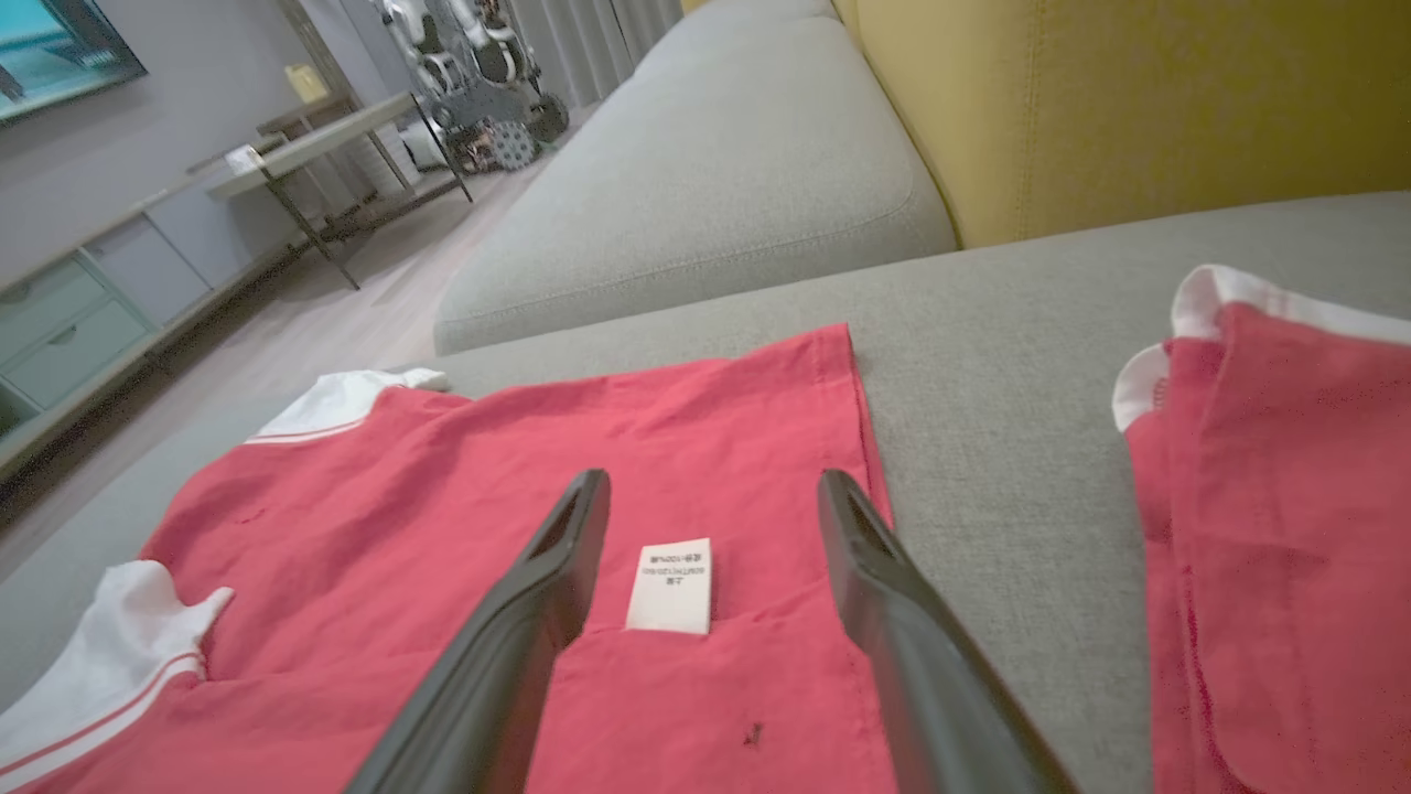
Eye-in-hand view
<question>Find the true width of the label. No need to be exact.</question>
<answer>27 mm</answer>
